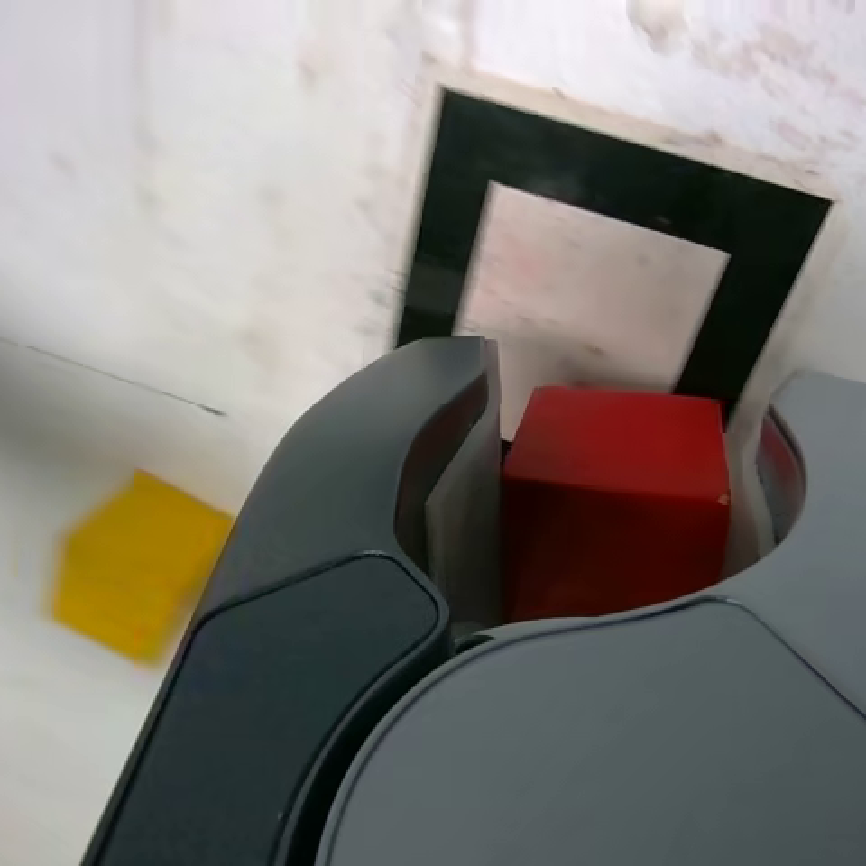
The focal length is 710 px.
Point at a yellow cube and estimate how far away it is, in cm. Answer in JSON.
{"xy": [132, 563], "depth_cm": 22.3}
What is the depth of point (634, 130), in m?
0.17
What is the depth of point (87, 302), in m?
0.22
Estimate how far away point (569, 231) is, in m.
0.18
